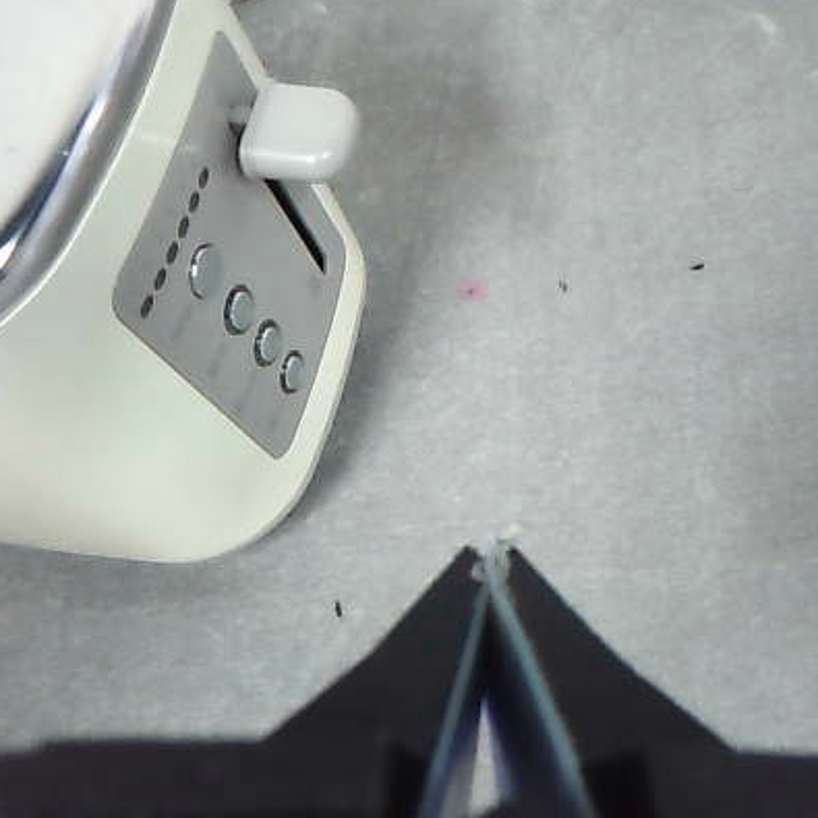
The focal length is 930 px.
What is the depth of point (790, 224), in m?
0.362
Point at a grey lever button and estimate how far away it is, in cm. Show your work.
Position in the image: (299, 133)
Edges: (245, 124), (353, 143)
Size in the image = sqrt((353 - 245)^2 + (143 - 124)^2) = 110 px
Real size ≈ 2.9 cm
Distance = focal length * real size / size in the image = 930 * 2.9 / 110 = 24.5 cm
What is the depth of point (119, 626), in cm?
33.9
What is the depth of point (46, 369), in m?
0.206
